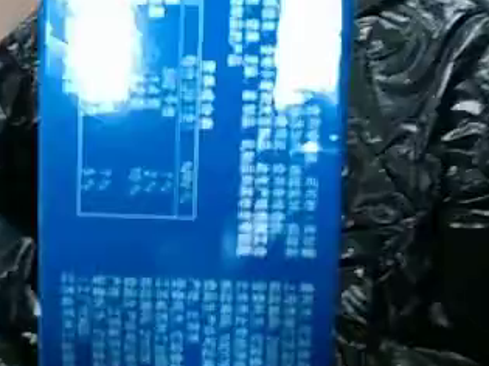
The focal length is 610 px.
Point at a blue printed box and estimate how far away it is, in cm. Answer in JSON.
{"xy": [190, 211], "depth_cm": 9.4}
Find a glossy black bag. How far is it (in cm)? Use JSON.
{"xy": [478, 90], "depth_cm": 24.3}
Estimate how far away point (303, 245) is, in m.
0.093
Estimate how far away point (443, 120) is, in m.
0.248
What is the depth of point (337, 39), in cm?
8.9
